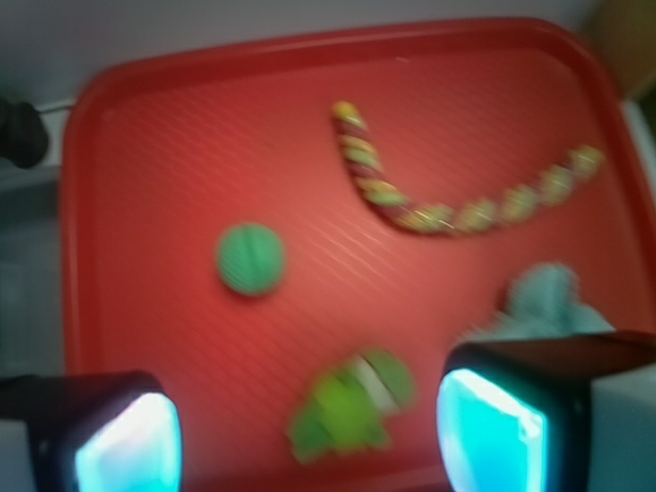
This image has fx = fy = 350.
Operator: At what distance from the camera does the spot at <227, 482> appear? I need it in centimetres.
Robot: 20.0 cm
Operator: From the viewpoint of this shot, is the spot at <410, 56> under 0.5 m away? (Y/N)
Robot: Y
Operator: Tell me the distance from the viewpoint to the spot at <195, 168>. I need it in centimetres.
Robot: 24.1 cm
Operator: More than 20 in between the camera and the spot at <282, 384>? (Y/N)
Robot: N
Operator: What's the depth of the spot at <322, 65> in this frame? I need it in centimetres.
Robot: 26.2 cm
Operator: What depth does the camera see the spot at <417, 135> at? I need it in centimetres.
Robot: 25.3 cm
